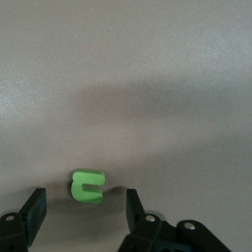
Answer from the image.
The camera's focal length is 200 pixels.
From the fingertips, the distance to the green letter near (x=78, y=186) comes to 2 cm.
